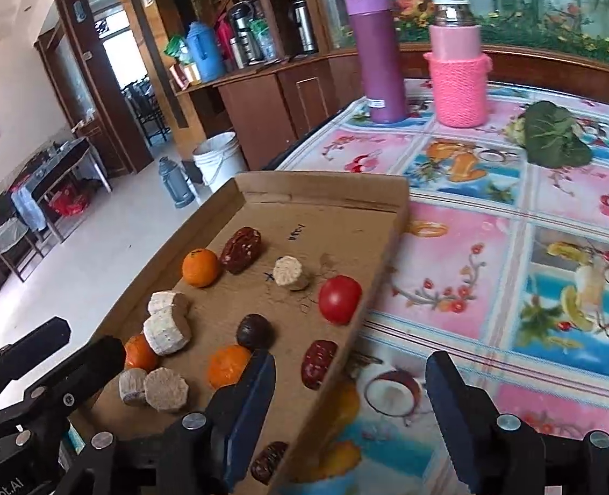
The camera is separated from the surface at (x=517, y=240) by 22.8 centimetres.
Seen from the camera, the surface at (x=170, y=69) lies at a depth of 171.3 centimetres.
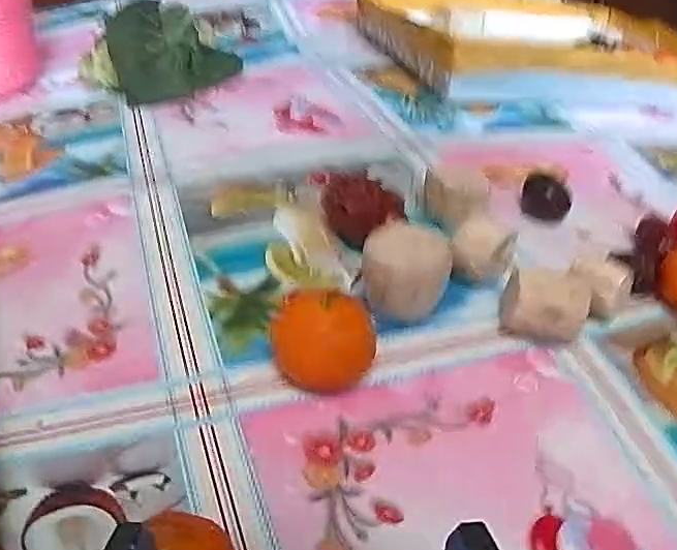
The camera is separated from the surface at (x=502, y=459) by 19.7 centimetres.
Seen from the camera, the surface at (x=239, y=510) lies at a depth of 17.8 centimetres.
